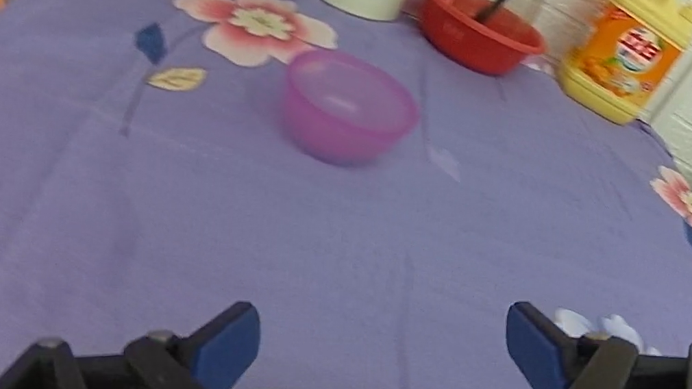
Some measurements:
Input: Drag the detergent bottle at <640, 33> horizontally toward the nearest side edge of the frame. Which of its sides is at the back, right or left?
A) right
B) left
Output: B
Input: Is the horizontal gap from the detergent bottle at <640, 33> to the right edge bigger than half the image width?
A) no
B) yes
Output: A
